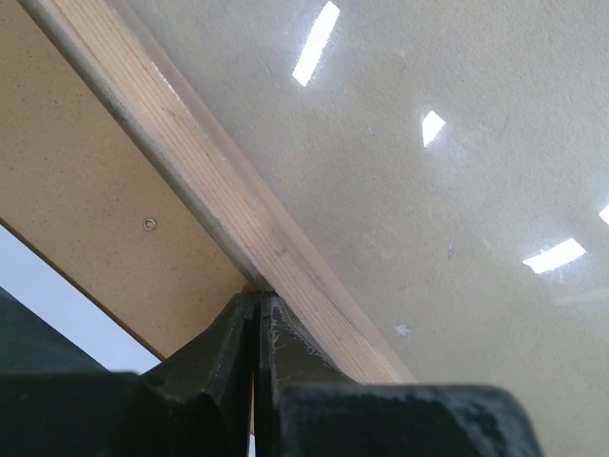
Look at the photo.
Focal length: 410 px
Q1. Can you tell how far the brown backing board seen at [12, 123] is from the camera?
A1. 123 mm.

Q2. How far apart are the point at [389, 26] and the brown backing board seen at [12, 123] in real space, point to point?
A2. 131 mm.

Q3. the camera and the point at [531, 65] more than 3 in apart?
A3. Yes.

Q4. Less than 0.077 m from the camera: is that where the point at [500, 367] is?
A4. No.

